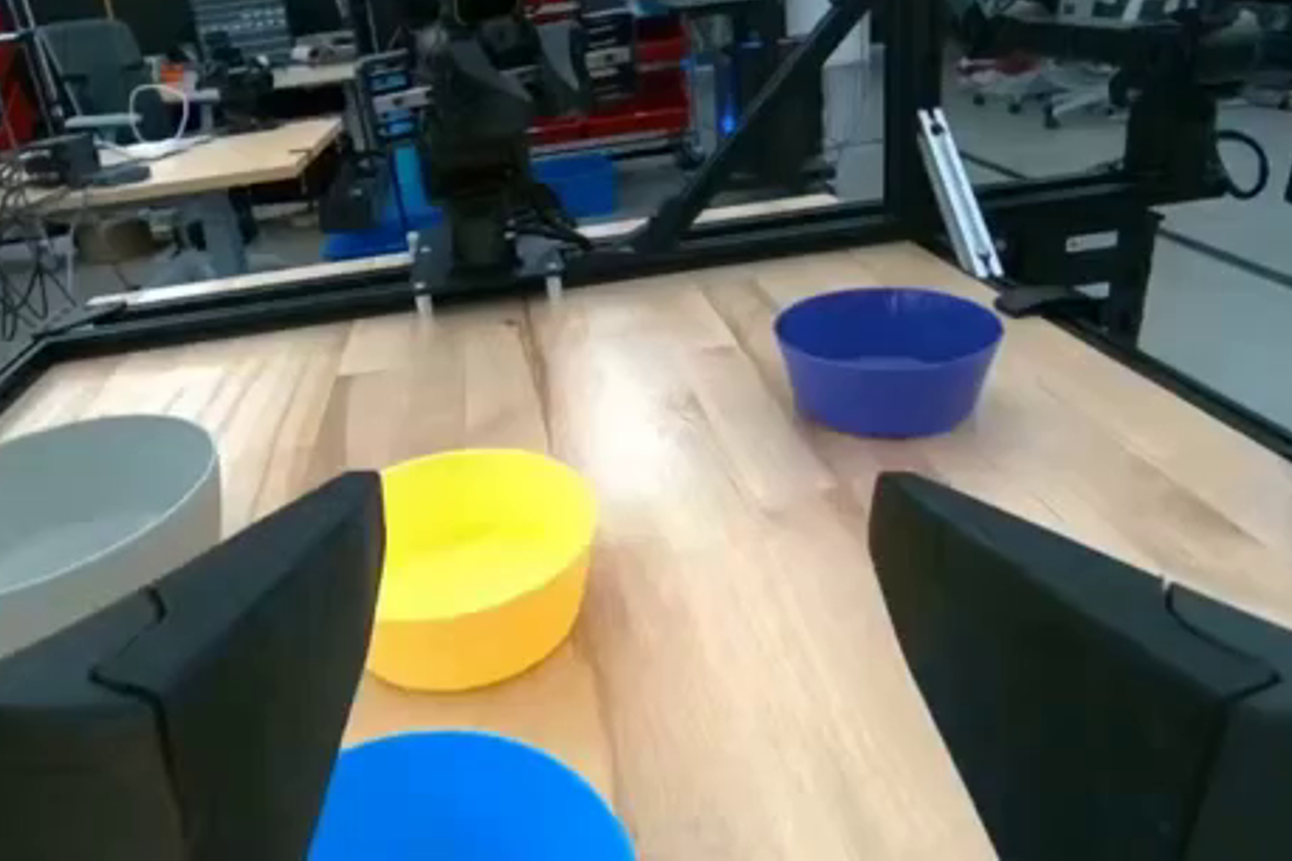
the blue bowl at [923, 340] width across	10 cm
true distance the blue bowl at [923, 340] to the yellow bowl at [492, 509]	27 cm
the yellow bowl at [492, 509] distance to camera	41 cm
